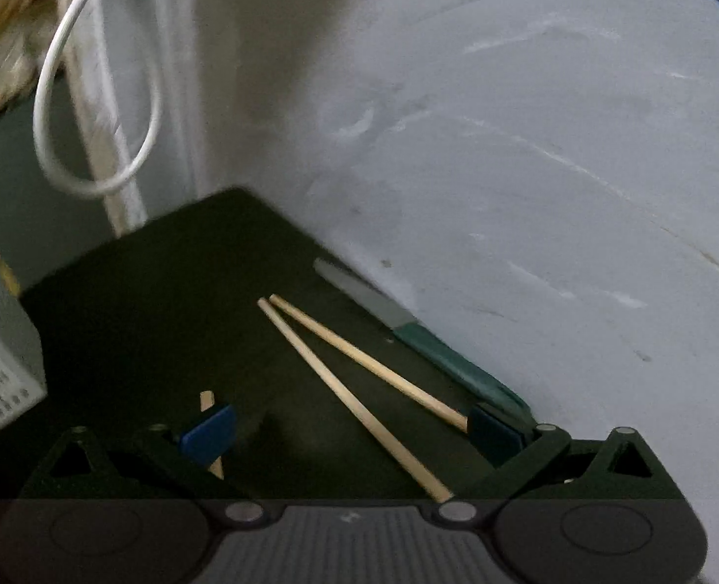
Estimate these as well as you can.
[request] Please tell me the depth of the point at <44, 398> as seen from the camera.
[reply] roughly 17 centimetres
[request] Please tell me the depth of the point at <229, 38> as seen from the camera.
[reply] roughly 27 centimetres
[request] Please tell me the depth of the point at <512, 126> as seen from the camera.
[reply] roughly 14 centimetres
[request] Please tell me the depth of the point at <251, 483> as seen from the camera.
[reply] roughly 16 centimetres
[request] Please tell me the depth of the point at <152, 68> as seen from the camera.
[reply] roughly 33 centimetres
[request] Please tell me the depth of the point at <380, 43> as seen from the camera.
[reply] roughly 17 centimetres
